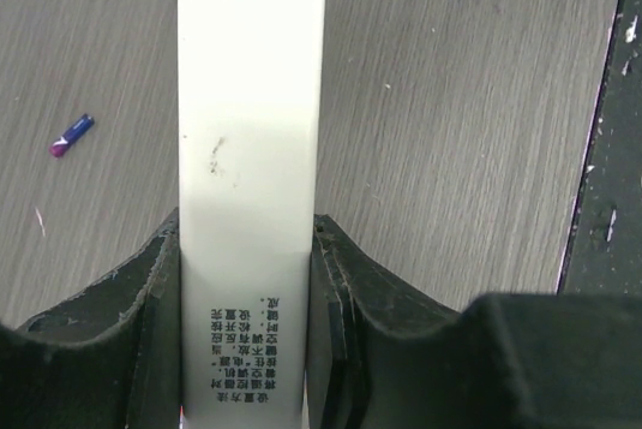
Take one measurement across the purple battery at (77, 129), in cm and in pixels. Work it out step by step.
True size ≈ 4.3 cm
Edge pixels: (53, 154), (90, 117)
Size in pixels = √((90 − 53)² + (154 − 117)²) = 52 px
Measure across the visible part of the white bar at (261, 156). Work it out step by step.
True size ≈ 2.8 cm
Edge pixels: (178, 152), (316, 159)
Size in pixels = √((316 − 178)² + (159 − 152)²) = 138 px
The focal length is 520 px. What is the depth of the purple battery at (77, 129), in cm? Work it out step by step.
Depth = focal length × true size / size in pixels = 520 × 4.3 / 52 = 43.0 cm
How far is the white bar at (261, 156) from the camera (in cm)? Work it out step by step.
Depth = focal length × true size / size in pixels = 520 × 2.8 / 138 = 10.6 cm
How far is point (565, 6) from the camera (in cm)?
33.5
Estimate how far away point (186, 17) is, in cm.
9.9
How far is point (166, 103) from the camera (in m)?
0.407
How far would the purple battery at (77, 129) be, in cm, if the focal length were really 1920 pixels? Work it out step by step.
Depth = focal length × true size / size in pixels = 1920 × 4.3 / 52 = 158.8 cm
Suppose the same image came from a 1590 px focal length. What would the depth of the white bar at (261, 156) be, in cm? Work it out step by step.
Depth = focal length × true size / size in pixels = 1590 × 2.8 / 138 = 32.3 cm
